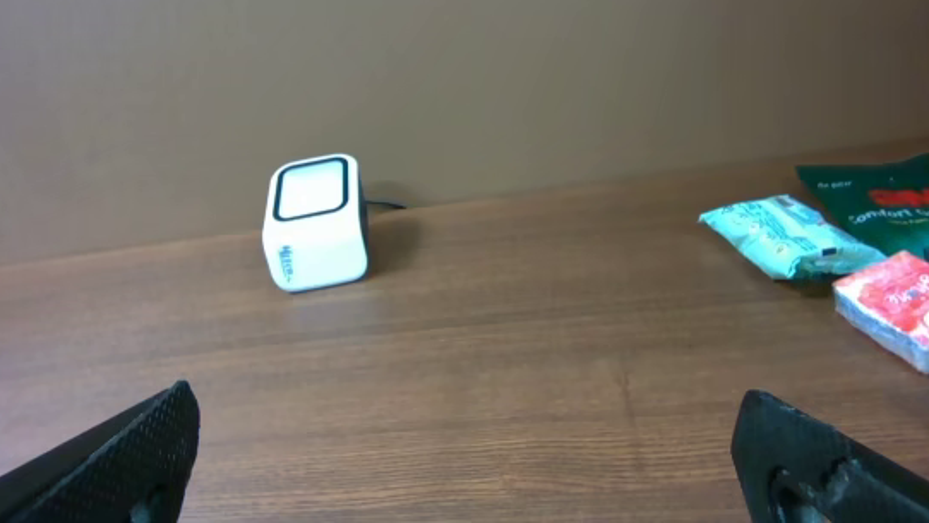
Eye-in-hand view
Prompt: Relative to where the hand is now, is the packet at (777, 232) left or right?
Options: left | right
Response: right

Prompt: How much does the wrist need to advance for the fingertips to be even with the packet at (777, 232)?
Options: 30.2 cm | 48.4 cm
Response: 30.2 cm

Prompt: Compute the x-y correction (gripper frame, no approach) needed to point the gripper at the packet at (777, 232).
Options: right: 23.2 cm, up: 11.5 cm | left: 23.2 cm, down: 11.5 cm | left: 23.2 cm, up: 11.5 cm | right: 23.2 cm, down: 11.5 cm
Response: right: 23.2 cm, down: 11.5 cm

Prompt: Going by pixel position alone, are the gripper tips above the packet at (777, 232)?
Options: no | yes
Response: no

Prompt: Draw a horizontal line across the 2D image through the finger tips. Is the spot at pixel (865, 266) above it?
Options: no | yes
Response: yes

